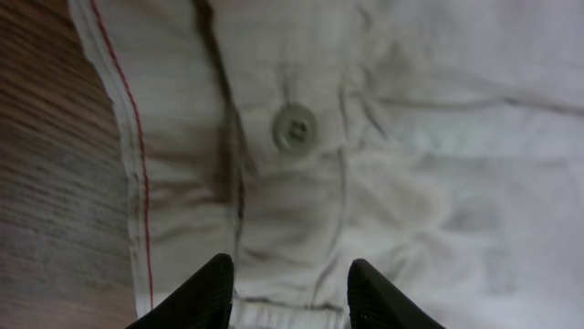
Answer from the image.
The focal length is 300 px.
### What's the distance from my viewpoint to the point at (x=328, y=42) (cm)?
11 cm.

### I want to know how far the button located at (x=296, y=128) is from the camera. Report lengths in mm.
119 mm.

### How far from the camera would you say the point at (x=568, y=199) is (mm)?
184 mm.

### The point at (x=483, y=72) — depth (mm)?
133 mm.

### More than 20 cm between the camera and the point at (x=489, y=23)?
No.

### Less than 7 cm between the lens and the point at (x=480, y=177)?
No.

